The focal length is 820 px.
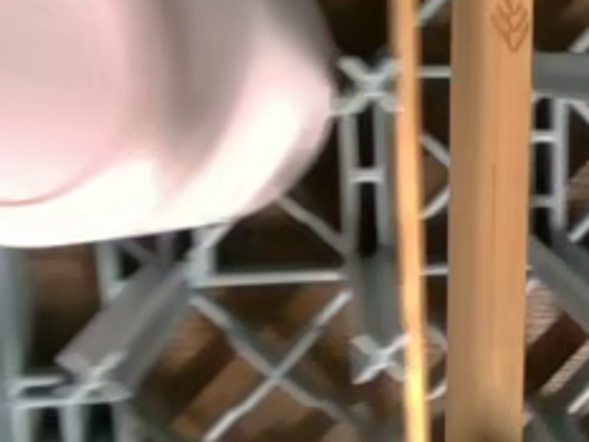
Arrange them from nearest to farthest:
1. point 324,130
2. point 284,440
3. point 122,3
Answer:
point 122,3 < point 324,130 < point 284,440

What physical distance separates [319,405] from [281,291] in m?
0.034

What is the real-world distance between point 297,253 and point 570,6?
10.7cm

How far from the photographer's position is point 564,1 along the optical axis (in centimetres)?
22.8

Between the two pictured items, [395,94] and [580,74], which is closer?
[580,74]

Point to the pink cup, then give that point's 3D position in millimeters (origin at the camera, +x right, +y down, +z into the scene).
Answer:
(56,61), at (-35, -24, 136)

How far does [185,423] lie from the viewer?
25.7 cm

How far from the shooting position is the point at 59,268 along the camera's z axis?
0.252 m

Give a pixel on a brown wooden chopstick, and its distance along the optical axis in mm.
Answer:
(486, 140), 82 mm

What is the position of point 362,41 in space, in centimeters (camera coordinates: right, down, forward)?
(2.0, -5.0, 22.9)

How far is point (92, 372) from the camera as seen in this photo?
0.159 metres

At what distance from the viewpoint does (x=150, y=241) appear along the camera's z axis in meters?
0.238

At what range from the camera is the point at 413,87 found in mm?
212

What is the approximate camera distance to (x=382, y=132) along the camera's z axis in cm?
22.4

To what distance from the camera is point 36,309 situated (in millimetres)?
254

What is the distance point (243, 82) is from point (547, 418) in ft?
0.461

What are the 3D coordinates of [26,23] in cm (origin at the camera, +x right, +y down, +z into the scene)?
(-3.9, -3.0, 13.6)

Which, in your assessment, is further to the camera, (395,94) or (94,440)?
(94,440)

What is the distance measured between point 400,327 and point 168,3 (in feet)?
0.245
